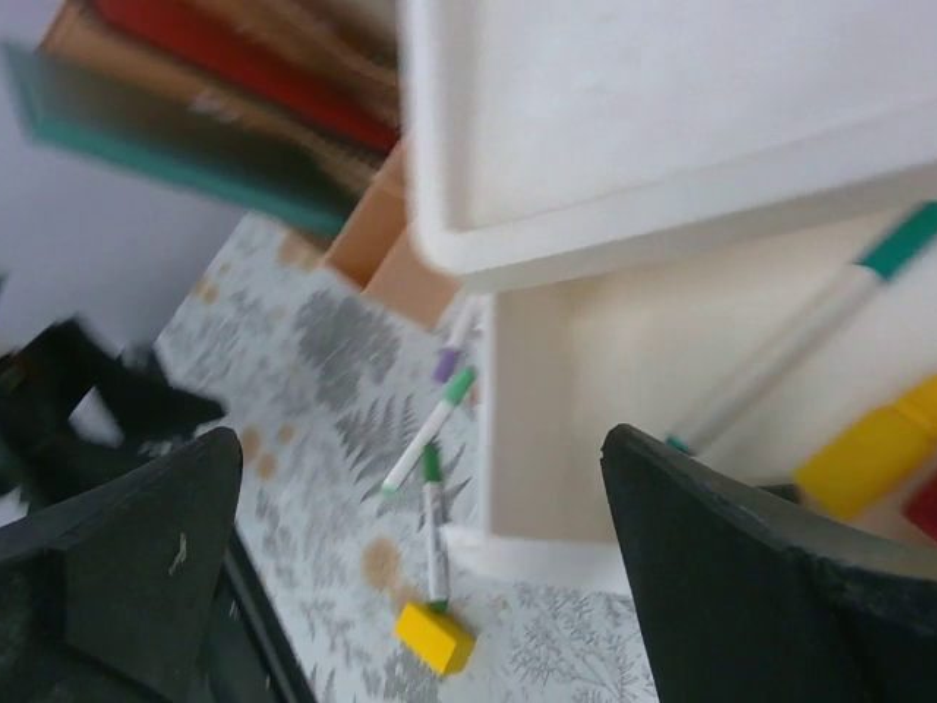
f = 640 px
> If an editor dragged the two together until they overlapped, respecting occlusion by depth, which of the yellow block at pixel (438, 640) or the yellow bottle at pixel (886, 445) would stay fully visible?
the yellow bottle
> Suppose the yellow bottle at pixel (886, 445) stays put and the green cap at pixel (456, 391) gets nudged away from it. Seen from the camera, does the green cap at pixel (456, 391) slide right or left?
left
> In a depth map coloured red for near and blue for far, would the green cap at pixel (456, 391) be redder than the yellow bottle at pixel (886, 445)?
no
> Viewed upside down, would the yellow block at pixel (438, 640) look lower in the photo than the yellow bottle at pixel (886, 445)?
no
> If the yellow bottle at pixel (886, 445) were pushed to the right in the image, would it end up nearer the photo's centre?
no
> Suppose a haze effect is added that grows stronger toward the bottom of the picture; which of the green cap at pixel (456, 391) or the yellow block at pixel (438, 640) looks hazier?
the yellow block
